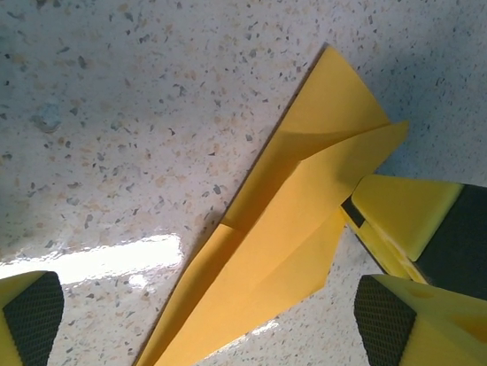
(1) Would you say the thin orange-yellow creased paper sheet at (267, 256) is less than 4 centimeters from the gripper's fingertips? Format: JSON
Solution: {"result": false}
